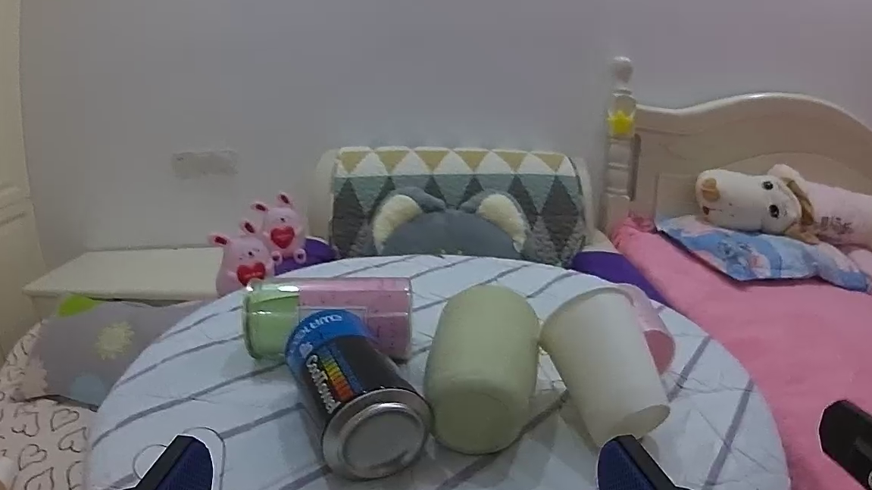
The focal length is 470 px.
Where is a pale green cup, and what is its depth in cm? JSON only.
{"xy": [481, 382], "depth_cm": 25.2}
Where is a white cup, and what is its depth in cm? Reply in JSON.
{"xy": [602, 367], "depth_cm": 27.0}
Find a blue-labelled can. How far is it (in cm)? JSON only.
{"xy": [352, 397], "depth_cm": 23.5}
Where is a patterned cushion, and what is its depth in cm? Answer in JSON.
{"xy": [458, 201], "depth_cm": 114.3}
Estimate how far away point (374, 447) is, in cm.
24.0
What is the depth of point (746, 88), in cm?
105.4
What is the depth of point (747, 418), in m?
0.273
